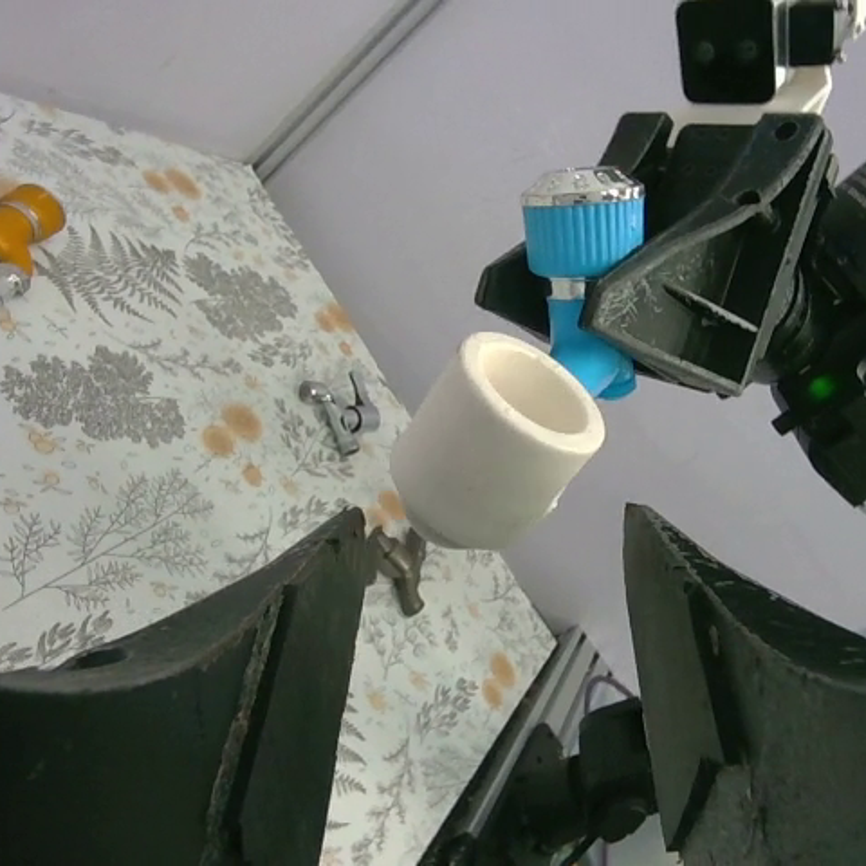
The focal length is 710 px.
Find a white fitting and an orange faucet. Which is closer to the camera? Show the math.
White fitting: pixel (502, 432), depth ~ 12.8 cm
Orange faucet: pixel (26, 217), depth ~ 50.0 cm
Comparison: 12.8 < 50.0
Closer: white fitting
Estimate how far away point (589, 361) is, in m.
0.218
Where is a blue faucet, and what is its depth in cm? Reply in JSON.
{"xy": [583, 211], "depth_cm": 20.4}
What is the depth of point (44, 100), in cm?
62.9
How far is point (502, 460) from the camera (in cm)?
13.1
